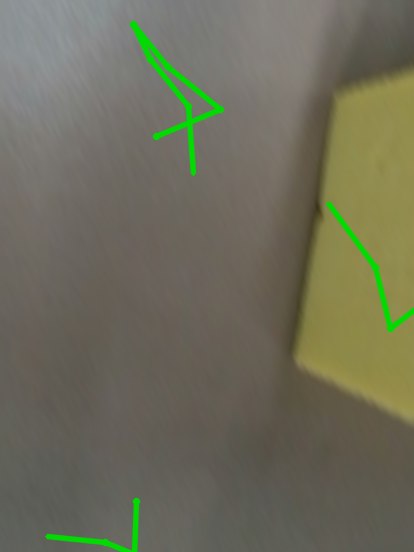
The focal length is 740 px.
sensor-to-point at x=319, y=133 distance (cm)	16.7
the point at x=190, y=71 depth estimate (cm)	15.7
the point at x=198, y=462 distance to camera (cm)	16.6
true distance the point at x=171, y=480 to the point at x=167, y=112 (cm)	7.9
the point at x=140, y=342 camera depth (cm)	16.0
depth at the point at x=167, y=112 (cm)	15.7
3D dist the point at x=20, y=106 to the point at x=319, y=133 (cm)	6.6
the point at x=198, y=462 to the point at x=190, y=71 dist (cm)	8.5
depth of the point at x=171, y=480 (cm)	16.4
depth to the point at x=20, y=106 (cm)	14.9
